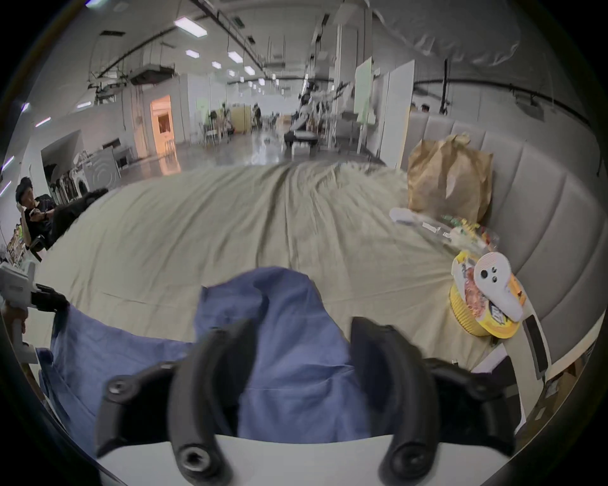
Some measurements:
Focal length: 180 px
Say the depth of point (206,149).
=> approximately 4.08 metres
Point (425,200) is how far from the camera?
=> approximately 0.44 metres
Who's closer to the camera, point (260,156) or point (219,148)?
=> point (260,156)
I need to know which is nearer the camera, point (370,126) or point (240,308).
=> point (240,308)
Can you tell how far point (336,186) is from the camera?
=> approximately 0.59 metres
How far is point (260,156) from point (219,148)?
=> approximately 1.86 metres
